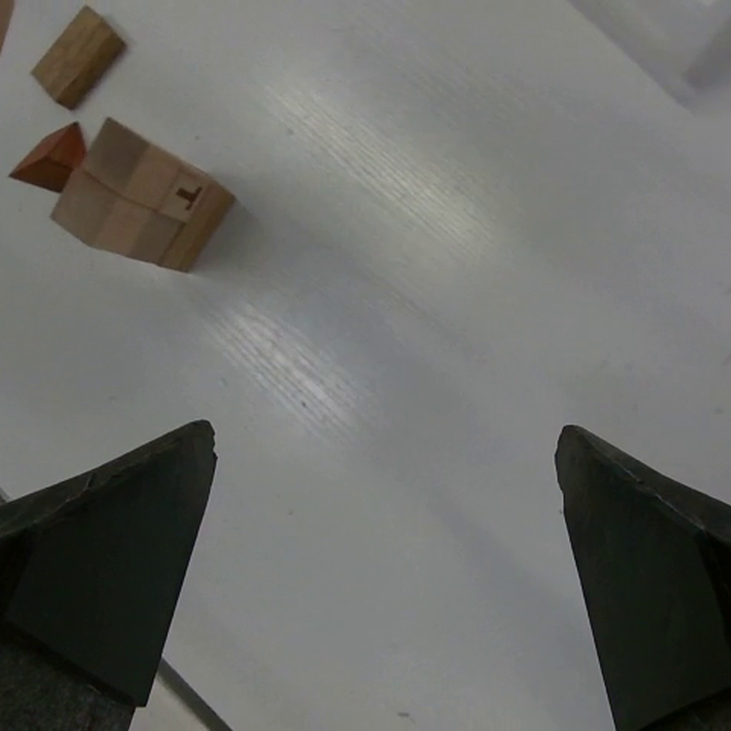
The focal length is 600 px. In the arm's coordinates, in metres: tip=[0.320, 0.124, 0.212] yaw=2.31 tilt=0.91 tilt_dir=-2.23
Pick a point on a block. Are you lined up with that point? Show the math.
Block: at (90, 46)
Spot straight below the gripper: (475, 398)
Offset right in the image ≈ -0.245 m
Offset up in the image ≈ 0.226 m
Image right, in the arm's axes = (cos(yaw), sin(yaw)) = (cos(2.31), sin(2.31)) = (-0.674, 0.739)
Image up, in the arm's axes = (-sin(yaw), cos(yaw)) = (-0.739, -0.674)
Move = offset right * image right + offset up * image up = -0.245 * (-0.674, 0.739) + 0.226 * (-0.739, -0.674) = (-0.002, -0.333) m
Target = tip + move = (0.320, 0.124) + (-0.002, -0.333) = (0.318, -0.209) m
Length of the move = sqrt((-0.002)^2 + (-0.333)^2) = 0.333 m
Lined up (within 0.02 m)? 0.333 >= 0.02, so no
